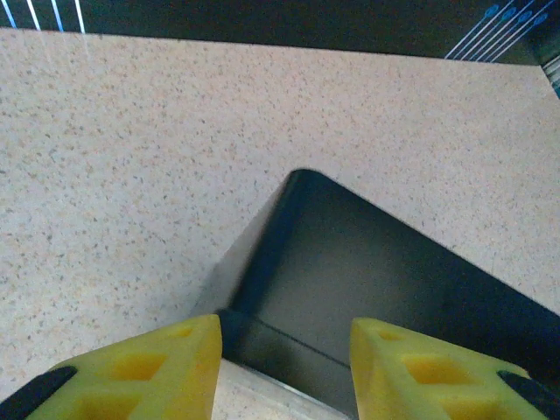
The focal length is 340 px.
The point at x=436, y=181 is at a depth of 43 centimetres.
Looking at the point at x=382, y=205 and the point at x=437, y=273, the camera sits closer to the point at x=437, y=273.
distance from the point at x=535, y=294 to the point at x=436, y=181 is roughly 18 centimetres
As far as I can tell, the point at x=69, y=20 is 32 centimetres from the camera.
The distance from the camera to the point at x=263, y=85 is 38 centimetres.
The z-distance from the camera to the point at x=447, y=212 is 41 centimetres.
In this image, the depth of the point at x=535, y=294 is roughly 42 centimetres.
The distance from the point at x=447, y=212 to the point at x=382, y=205 is 9 centimetres.
